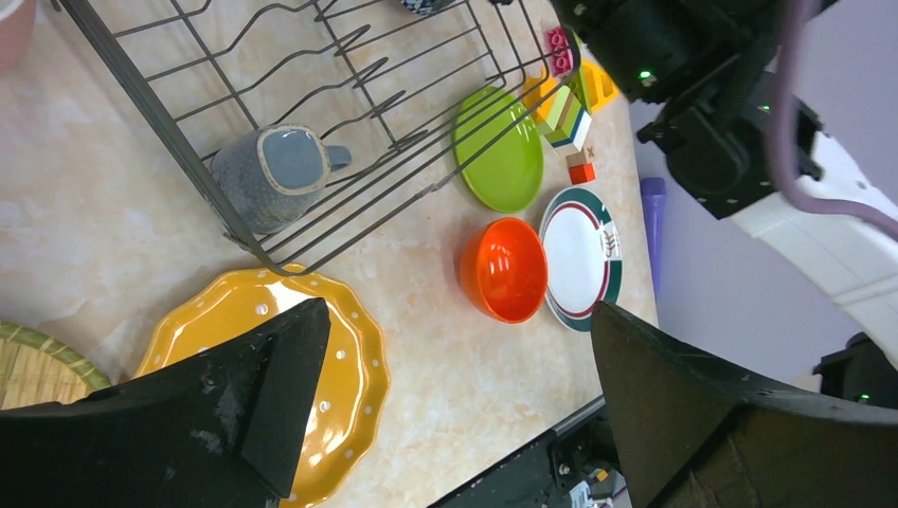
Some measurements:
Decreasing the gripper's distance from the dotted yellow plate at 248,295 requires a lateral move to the left.
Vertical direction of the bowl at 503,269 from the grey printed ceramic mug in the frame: down
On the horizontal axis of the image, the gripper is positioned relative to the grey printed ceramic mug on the right.
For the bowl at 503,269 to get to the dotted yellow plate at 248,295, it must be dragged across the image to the left.
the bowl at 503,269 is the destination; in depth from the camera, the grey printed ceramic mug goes farther
